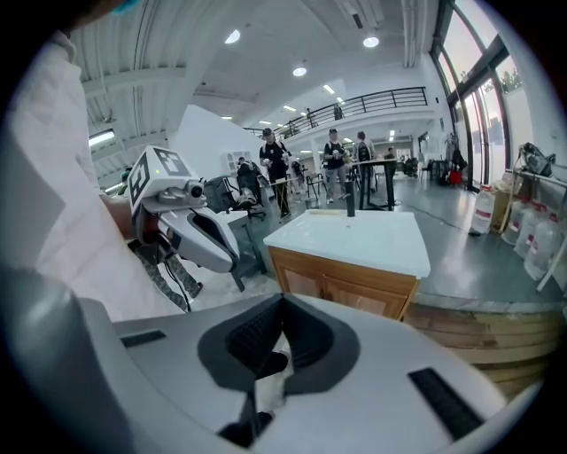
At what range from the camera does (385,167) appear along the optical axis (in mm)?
1447

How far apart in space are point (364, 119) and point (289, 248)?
627.0 cm

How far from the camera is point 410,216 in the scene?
0.481 meters

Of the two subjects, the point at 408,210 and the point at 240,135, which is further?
the point at 240,135

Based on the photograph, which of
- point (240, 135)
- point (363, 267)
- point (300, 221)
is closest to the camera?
point (363, 267)

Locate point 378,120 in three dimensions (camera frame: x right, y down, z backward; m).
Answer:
(3.535, -4.080, -3.667)

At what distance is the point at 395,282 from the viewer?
29.4 centimetres

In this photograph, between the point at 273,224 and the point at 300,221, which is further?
the point at 273,224

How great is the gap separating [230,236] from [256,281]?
143.5 cm

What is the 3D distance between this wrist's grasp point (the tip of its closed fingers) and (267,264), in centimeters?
161.2

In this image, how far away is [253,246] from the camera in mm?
1415

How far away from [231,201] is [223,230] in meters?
2.748

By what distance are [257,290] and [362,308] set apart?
1165 millimetres

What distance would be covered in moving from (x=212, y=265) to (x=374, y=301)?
1.561 feet

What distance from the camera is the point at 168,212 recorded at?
137 mm

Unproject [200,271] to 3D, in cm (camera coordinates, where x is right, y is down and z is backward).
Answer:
(-133.5, 70.0, -183.3)

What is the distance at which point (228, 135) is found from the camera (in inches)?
136.99

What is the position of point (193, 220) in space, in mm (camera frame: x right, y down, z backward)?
(-130, -10, -167)

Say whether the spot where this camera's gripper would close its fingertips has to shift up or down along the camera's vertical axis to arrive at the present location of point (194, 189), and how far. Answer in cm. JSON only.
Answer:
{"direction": "up", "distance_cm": 10.9}

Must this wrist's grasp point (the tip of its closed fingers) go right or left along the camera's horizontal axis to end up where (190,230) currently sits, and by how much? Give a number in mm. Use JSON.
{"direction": "left", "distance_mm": 109}

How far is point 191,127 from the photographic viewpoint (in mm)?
2492

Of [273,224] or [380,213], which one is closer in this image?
[380,213]

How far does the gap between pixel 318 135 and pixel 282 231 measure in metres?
6.088

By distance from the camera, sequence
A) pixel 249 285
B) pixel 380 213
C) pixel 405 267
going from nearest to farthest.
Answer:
pixel 405 267, pixel 380 213, pixel 249 285

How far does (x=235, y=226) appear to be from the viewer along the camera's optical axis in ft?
4.099

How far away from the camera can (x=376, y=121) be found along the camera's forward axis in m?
3.735

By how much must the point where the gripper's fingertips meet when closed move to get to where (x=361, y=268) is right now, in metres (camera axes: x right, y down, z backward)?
(0.227, 0.068, -0.247)
